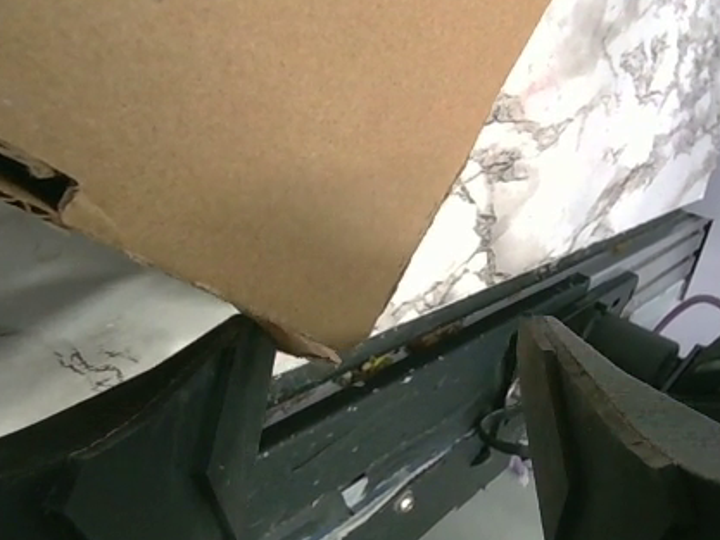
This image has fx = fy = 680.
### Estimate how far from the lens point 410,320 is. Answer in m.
0.274 m, roughly.

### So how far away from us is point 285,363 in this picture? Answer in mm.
223 mm from the camera.

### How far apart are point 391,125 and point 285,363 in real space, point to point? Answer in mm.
My estimate is 136 mm.

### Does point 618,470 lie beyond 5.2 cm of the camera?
yes

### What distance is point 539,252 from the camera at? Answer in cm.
Around 35.5 cm.

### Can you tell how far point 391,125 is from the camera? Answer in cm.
10.0 cm.

